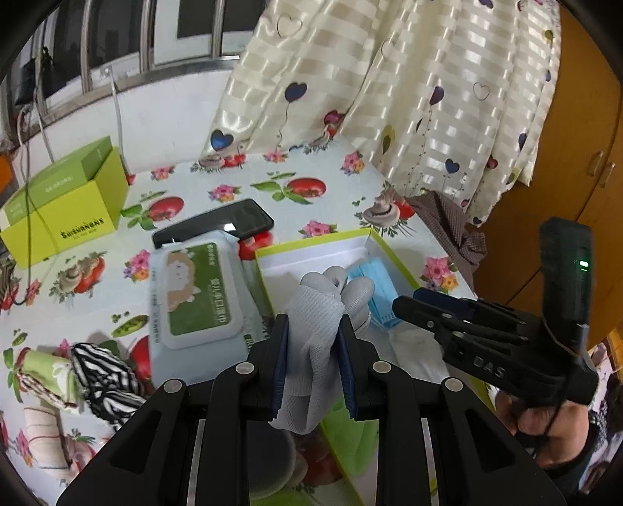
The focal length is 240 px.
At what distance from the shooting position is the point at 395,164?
1.666ft

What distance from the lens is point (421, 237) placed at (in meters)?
0.314

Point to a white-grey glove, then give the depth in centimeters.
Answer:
(317, 307), 11.7 centimeters

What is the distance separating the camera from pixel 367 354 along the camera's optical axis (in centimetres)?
8.6

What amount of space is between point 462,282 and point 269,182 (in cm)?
34.8

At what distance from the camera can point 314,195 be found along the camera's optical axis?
394 millimetres

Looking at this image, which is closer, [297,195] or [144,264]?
[144,264]

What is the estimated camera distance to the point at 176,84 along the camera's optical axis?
0.974ft

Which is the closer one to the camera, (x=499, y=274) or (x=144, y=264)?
(x=144, y=264)

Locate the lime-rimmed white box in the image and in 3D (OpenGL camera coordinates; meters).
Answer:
(311, 249), at (0.002, 0.014, -0.280)

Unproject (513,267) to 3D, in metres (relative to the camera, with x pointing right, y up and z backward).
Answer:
(0.781, -0.022, -0.671)

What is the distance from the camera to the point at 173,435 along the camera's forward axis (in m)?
0.044

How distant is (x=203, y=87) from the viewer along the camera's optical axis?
0.325 m

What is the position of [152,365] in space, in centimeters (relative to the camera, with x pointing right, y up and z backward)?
(-11.4, -7.6, -13.4)

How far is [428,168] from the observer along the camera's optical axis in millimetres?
630

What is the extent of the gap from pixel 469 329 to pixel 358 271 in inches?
5.68

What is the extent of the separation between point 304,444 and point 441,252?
281 millimetres

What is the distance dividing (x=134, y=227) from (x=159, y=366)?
263 mm

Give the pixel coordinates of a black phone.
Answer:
(218, 225)

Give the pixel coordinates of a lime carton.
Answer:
[62, 210]

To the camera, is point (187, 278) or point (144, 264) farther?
point (144, 264)
